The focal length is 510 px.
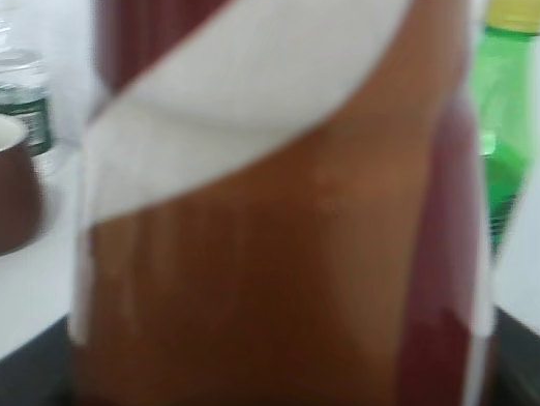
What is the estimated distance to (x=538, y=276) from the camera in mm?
376

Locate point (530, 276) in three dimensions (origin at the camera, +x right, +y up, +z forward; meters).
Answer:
(0.196, -0.055, 0.380)

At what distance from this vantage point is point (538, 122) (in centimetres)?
32.6

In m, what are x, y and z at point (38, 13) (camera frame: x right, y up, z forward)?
(-0.217, 0.178, 0.484)

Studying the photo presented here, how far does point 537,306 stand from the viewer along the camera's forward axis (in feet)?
1.261

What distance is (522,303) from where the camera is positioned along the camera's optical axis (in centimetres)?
39.1

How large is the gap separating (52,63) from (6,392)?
0.494 metres

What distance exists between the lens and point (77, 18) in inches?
18.46

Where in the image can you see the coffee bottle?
(275, 222)

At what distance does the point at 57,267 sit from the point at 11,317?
0.140 ft

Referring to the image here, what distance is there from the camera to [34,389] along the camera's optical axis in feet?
0.232

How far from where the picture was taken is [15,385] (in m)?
0.071

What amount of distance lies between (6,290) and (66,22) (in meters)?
0.267

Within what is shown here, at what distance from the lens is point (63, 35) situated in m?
0.483
